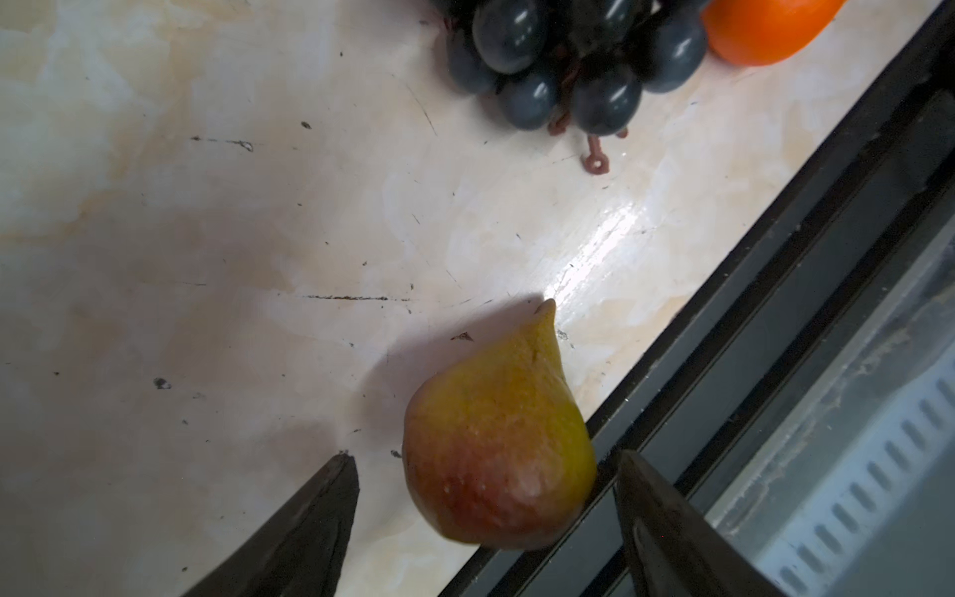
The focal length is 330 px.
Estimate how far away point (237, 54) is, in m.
0.10
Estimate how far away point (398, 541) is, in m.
0.12
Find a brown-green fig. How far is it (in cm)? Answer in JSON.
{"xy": [495, 450], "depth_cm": 7.3}
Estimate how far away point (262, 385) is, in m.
0.11
